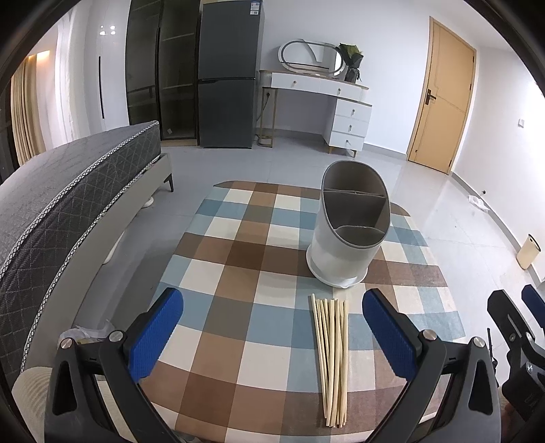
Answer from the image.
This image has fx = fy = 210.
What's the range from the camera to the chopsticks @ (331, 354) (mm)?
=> Close to 242 millimetres.
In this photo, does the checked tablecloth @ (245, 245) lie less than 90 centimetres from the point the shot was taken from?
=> Yes
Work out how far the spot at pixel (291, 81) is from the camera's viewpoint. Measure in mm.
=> It's roughly 1364 millimetres from the lens.
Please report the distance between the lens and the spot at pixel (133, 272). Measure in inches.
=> Roughly 27.6 inches from the viewpoint.
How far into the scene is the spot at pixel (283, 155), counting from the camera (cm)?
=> The spot at pixel (283, 155) sits about 170.0 centimetres away.
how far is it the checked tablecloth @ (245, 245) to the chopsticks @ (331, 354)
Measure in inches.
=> Best guess: 9.7 inches.
